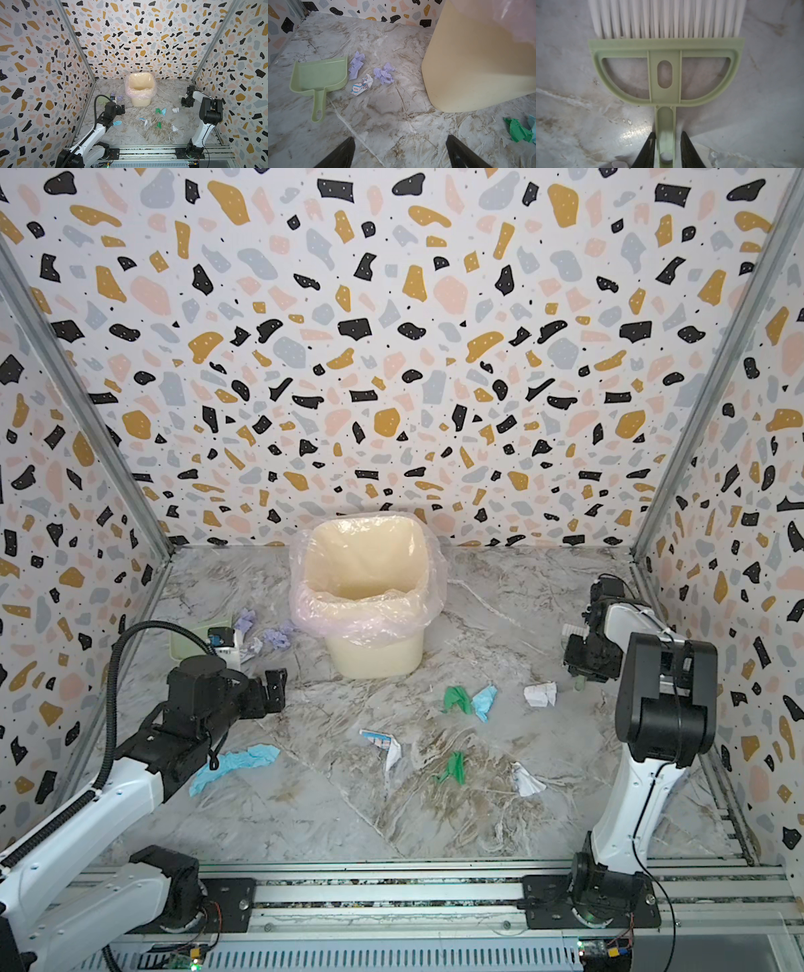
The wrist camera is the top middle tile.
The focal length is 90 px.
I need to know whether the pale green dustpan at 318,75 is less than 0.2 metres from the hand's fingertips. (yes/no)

No

